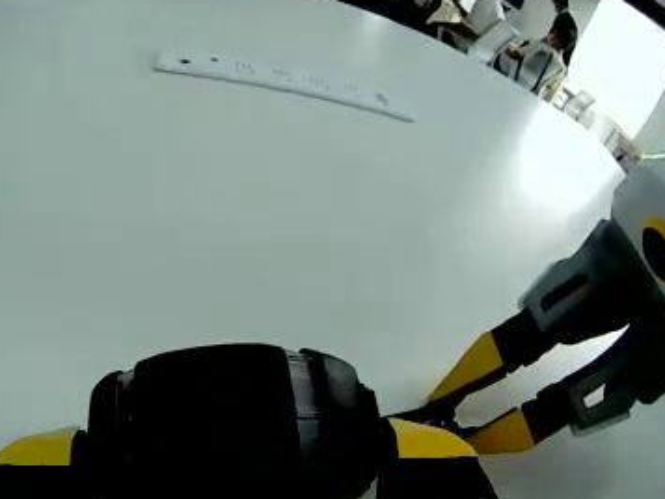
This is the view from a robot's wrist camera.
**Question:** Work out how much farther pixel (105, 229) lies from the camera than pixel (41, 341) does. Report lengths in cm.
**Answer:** 4.6

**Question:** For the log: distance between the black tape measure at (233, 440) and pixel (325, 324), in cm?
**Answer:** 11.6

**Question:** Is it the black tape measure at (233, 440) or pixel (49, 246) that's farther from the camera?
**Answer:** pixel (49, 246)

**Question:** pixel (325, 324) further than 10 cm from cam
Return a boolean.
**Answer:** true

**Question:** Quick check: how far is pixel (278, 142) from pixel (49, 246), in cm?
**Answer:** 17.4

